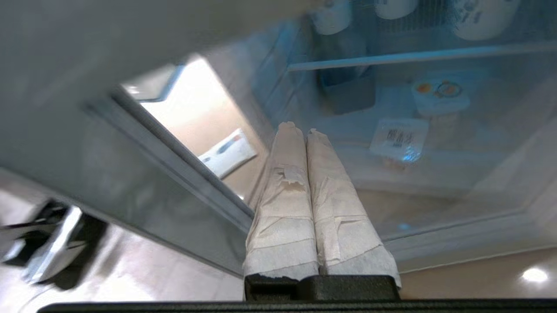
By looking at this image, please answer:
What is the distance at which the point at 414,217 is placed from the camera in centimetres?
40.1

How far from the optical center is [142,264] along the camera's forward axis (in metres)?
1.736

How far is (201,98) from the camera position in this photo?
0.799 m

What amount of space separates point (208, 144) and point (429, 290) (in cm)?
52.1

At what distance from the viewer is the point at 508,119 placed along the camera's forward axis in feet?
1.264

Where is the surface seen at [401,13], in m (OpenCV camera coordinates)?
(0.161, -0.187, 0.364)

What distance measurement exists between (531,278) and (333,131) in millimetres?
322

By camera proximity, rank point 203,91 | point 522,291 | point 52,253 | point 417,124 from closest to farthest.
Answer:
point 522,291, point 417,124, point 203,91, point 52,253

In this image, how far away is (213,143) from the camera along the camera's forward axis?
67.2 centimetres

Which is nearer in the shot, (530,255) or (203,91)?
(530,255)

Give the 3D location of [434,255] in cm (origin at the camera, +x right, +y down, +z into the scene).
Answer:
(20.9, 13.2, 37.4)

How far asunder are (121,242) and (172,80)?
1458mm

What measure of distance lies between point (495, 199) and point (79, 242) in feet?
7.175

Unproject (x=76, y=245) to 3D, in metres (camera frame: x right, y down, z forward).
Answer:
(-1.287, 0.569, 1.805)

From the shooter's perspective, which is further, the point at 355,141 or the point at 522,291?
the point at 355,141

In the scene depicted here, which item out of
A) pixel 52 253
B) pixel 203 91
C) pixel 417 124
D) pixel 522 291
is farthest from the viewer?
pixel 52 253

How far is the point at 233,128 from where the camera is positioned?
26.69 inches

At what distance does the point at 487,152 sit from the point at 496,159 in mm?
14

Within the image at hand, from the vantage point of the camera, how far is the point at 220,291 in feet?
4.779

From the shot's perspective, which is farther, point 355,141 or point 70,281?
point 70,281

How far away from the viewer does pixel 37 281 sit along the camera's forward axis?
166.6 centimetres

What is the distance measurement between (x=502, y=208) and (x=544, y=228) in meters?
0.044

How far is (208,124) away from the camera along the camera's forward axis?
2.361 ft
